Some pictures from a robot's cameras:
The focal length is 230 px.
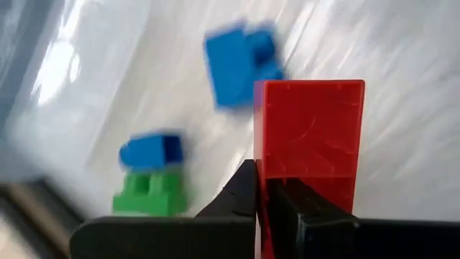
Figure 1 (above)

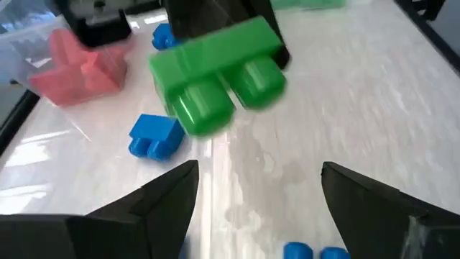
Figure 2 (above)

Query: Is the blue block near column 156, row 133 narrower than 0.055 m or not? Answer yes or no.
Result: No
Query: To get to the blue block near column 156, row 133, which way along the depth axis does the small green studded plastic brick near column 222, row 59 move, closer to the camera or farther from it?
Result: farther
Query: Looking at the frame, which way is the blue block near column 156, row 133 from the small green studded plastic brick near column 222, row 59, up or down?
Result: down
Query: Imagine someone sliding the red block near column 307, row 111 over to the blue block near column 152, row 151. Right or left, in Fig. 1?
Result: left
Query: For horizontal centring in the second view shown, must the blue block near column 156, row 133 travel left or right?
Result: right
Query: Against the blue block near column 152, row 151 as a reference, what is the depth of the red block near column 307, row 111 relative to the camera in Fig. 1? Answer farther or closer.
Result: closer
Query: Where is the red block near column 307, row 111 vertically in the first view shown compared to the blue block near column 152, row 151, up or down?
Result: up
